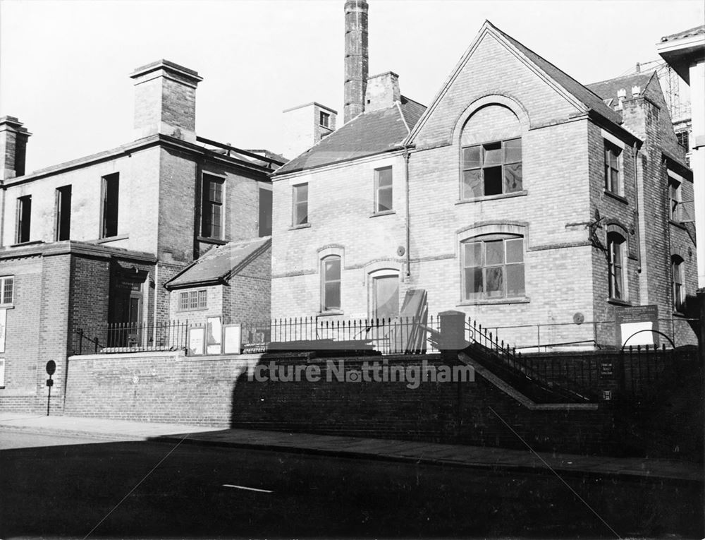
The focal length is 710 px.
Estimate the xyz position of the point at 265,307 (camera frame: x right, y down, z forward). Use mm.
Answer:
(-3308, 1420, 27141)

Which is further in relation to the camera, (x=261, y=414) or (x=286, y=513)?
(x=261, y=414)

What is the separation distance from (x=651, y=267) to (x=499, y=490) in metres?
15.1

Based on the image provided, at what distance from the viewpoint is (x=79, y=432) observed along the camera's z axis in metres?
17.7

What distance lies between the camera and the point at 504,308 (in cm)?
2073

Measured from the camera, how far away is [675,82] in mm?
32625

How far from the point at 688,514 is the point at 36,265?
70.2 ft

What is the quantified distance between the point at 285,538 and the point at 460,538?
1.79 meters

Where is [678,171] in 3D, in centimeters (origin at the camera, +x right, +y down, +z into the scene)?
(1181, -355, 2588)

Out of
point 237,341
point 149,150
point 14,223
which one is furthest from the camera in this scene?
point 14,223

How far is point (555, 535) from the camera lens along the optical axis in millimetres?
7613

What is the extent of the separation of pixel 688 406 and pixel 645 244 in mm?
10462

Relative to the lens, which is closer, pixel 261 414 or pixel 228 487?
pixel 228 487

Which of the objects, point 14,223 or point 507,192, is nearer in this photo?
point 507,192

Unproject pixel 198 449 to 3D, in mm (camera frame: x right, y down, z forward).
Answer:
(-3293, 3829, 15273)

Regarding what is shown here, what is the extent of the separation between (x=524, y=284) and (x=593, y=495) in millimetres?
10946

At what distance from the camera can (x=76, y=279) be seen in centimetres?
2348

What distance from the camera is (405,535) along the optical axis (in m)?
7.39

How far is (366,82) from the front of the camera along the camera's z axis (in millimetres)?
30297

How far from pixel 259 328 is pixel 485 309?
9120mm

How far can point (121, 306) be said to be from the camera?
25734mm

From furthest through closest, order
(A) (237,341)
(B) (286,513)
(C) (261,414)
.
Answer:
1. (A) (237,341)
2. (C) (261,414)
3. (B) (286,513)

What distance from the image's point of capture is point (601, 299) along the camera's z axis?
19.9 m
